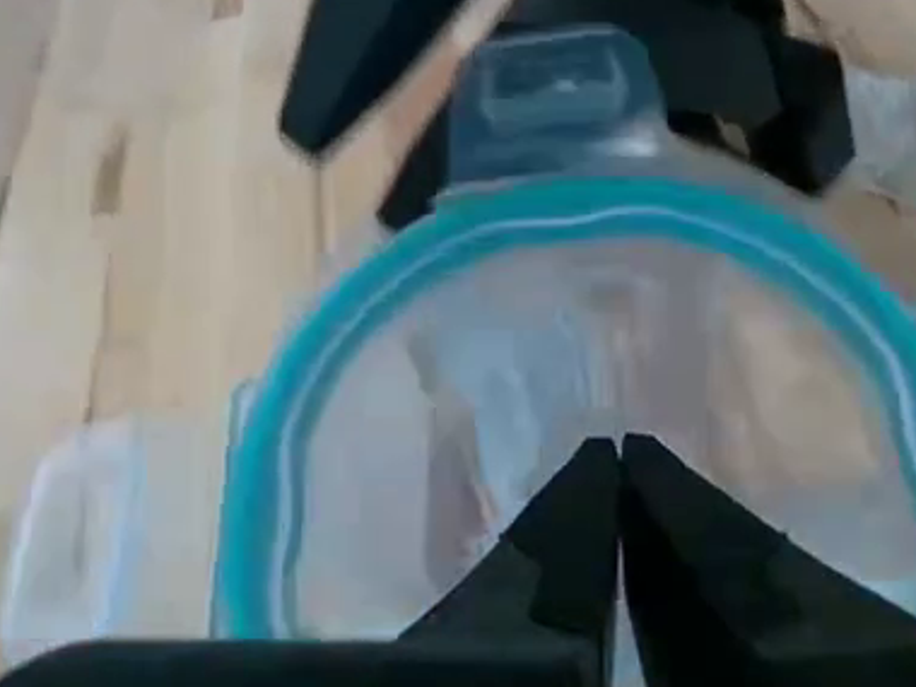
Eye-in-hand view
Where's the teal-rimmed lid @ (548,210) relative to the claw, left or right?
For the teal-rimmed lid @ (548,210), it's left.
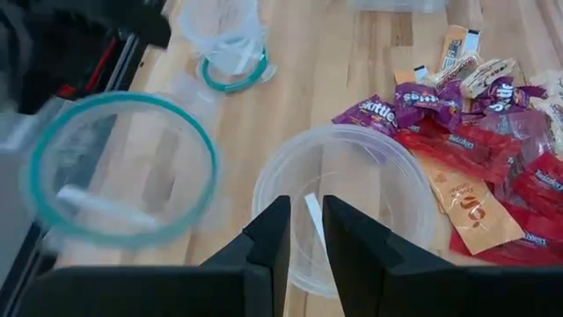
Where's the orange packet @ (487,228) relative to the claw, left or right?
For the orange packet @ (487,228), it's right.
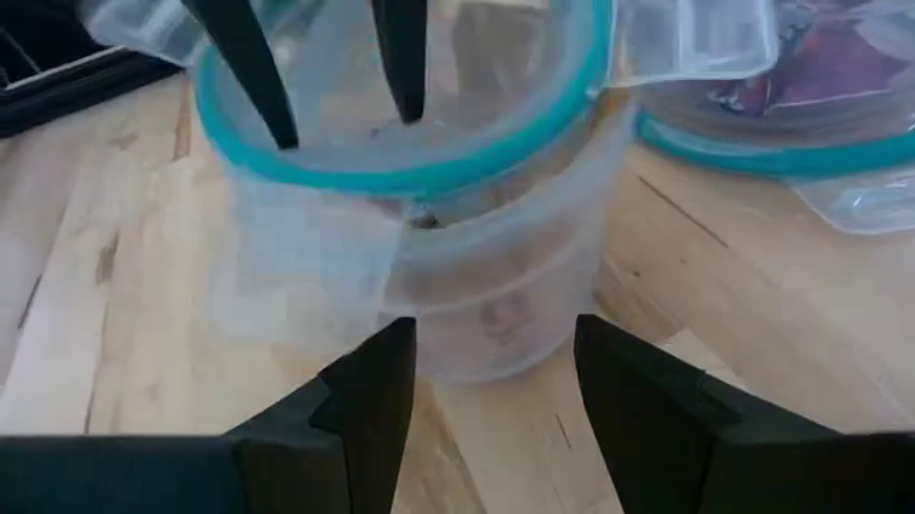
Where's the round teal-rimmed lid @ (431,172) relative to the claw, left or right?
For the round teal-rimmed lid @ (431,172), it's left.
